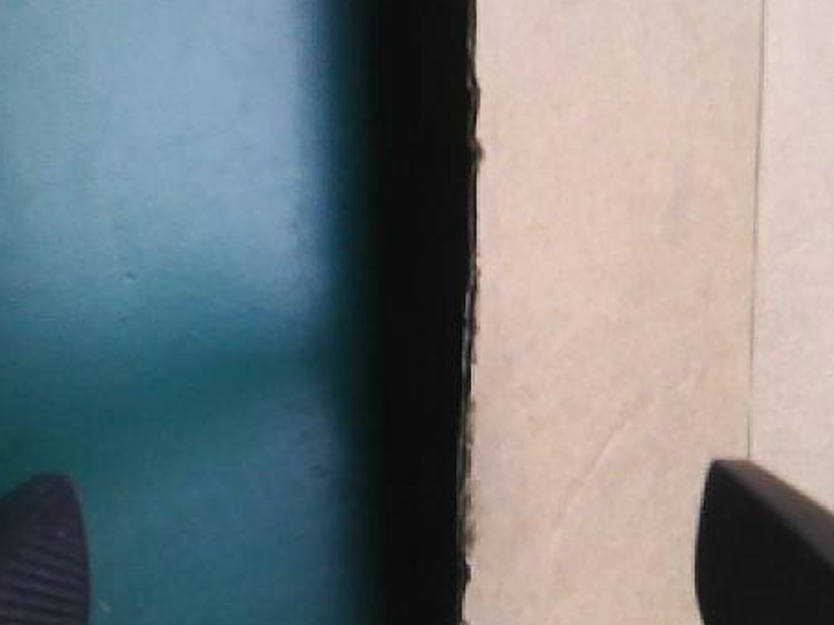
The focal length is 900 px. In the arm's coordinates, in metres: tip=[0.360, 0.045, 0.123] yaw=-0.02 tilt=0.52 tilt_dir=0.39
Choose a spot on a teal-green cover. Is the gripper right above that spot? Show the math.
Teal-green cover: pixel (83, 175)
Going straight down, the gripper lands at: (280, 442)
Error right in the image ~ -0.029 m
Error up in the image ~ 0.046 m
Image right, in the arm's axes = (cos(yaw), sin(yaw)) = (cos(-0.02), sin(-0.02)) = (1.000, -0.020)
Image up, in the arm's axes = (-sin(yaw), cos(yaw)) = (0.020, 1.000)
Move = error right * image right + error up * image up = -0.029 * (1.000, -0.020) + 0.046 * (0.020, 1.000) = (-0.028, 0.047) m
New position = tip + move = (0.360, 0.045) + (-0.028, 0.047) = (0.332, 0.092) m
Length of the move = sqrt((-0.028)**2 + 0.047**2) = 0.055 m
Lined up (within 0.02 m)? 0.055 >= 0.02, so no
